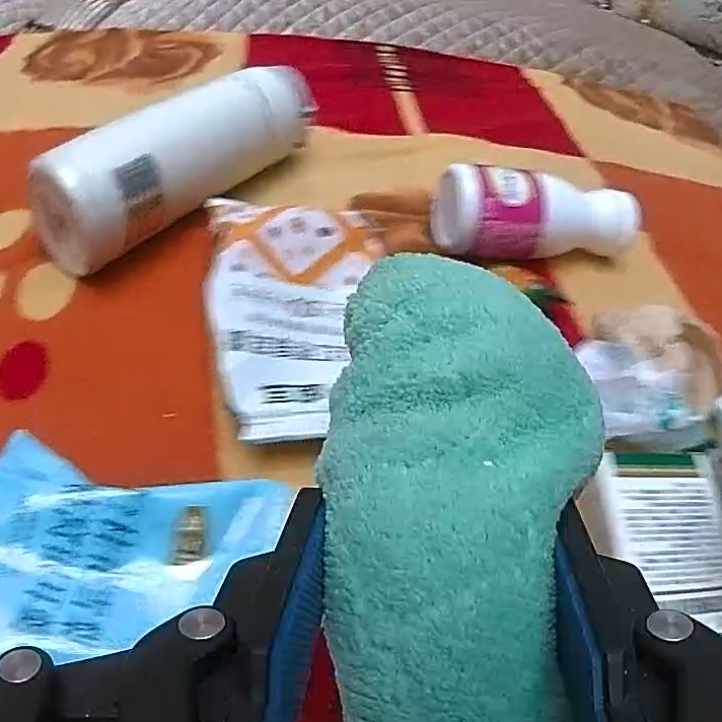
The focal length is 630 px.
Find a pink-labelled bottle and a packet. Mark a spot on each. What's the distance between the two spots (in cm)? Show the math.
Pink-labelled bottle: at (490, 211), depth ≈ 30.4 cm
Packet: at (62, 564), depth ≈ 15.7 cm
Difference in the image plane ≈ 19.4 cm
Depth difference = 30.4 - 15.7 = 14.7 cm
Total distance = sqrt(difference in the image plane^2 + depth difference^2) = sqrt(19.4^2 + 14.7^2) = 24.3 cm
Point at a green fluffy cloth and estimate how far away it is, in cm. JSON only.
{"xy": [461, 440], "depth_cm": 10.6}
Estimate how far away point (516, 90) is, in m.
0.52
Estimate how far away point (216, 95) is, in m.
0.30
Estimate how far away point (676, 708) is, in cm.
6.2
